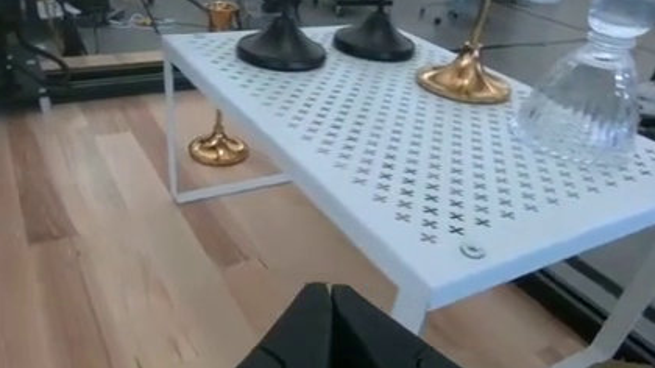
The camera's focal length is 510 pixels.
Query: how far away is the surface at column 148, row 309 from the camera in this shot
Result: 355 mm
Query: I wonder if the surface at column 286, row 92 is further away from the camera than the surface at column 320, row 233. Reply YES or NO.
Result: NO
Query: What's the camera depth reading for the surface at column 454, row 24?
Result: 4283 mm
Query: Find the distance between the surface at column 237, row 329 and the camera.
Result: 352 mm
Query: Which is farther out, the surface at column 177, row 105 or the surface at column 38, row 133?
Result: the surface at column 177, row 105
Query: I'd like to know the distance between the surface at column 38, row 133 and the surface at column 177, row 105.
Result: 178 mm
